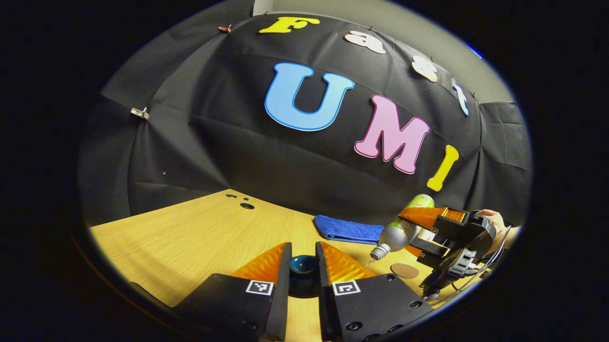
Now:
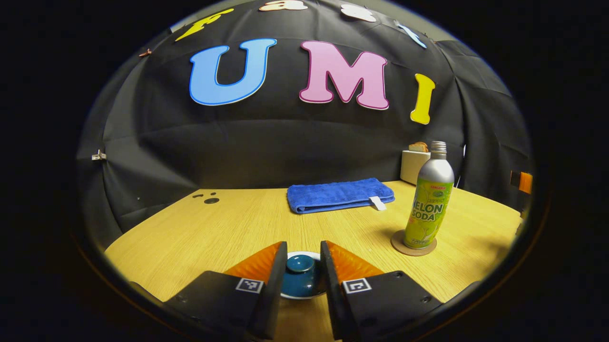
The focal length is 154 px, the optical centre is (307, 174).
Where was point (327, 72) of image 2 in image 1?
[381, 131]
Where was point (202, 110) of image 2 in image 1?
[268, 122]
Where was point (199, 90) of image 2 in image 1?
[274, 103]
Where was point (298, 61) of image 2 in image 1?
[363, 113]
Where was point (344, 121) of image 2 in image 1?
[377, 176]
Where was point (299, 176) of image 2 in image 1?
[325, 208]
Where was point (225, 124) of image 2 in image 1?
[285, 145]
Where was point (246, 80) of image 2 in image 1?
[318, 115]
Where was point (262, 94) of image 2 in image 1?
[326, 133]
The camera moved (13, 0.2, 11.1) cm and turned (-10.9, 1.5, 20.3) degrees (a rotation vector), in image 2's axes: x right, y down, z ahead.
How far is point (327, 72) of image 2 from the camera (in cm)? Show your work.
Same point in image 1: (381, 131)
Lens distortion: too large to triangulate
Depth by eye: about 45.3 cm
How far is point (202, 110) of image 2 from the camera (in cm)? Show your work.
Same point in image 1: (268, 122)
Lens distortion: too large to triangulate
Depth by eye: about 43.2 cm
